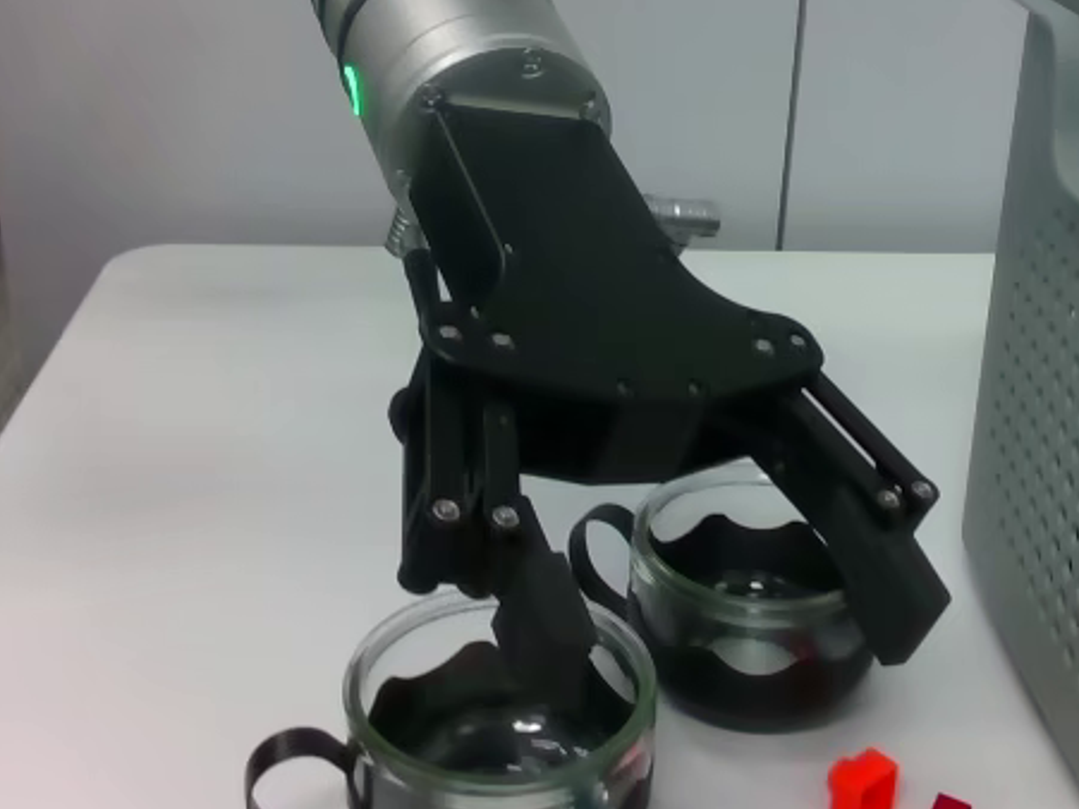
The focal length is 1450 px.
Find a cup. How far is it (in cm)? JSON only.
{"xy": [735, 606], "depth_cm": 39.1}
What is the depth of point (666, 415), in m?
0.29
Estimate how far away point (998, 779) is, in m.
0.40
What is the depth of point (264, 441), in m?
0.54
